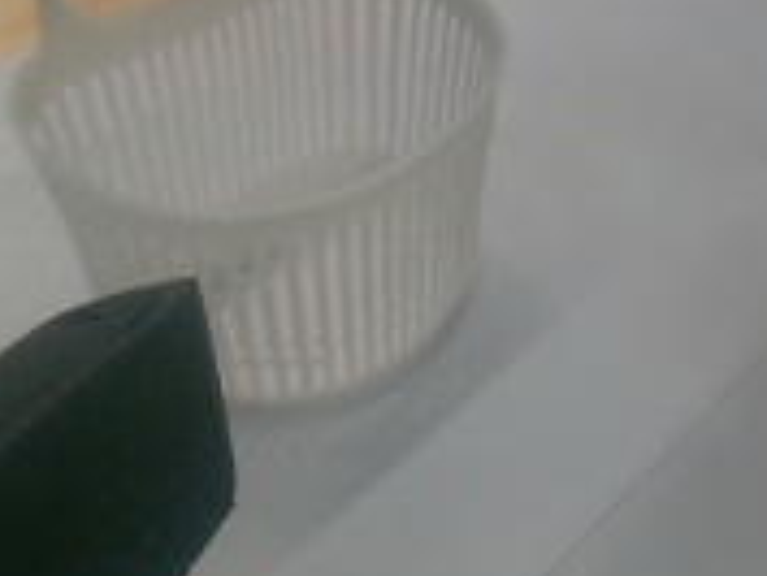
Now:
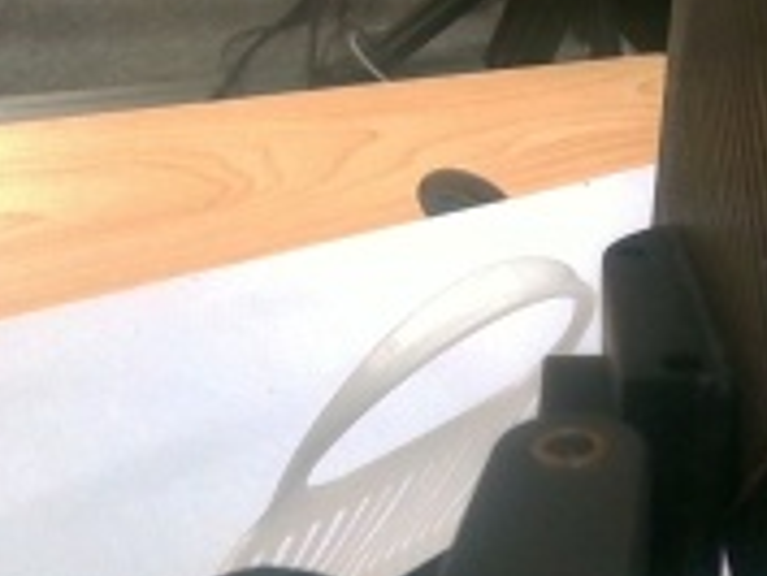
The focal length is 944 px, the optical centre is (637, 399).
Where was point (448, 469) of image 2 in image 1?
[249, 52]
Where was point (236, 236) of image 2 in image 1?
hidden
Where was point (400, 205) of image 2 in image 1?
out of view
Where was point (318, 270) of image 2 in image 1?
hidden
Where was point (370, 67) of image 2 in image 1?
out of view
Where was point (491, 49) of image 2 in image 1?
out of view
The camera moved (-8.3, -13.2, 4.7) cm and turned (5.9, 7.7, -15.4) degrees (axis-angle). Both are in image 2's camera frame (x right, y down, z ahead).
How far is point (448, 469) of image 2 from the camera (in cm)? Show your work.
Same point in image 1: (249, 52)
Lens distortion: small
With the camera's turn undone = (249, 52) rotated by (-5.9, -7.7, 15.4) degrees = (210, 33)
Parallax in y = 33 − 469 = -436 px
Pixels from centre = 33 − 399 = -366 px
Depth = (focal length × move down − pixels from centre × move ahead) ÷ parallax = (944 × (-13.2) − (-366) × 4.7) ÷ (-436) = (-12460.8 − (-1720.2)) ÷ (-436) = -10740.6 ÷ (-436) = 24.6 cm
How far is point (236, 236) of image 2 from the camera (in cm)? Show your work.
Same point in image 1: hidden, so can't triangulate
Depth by eye ≈ 36.4 cm
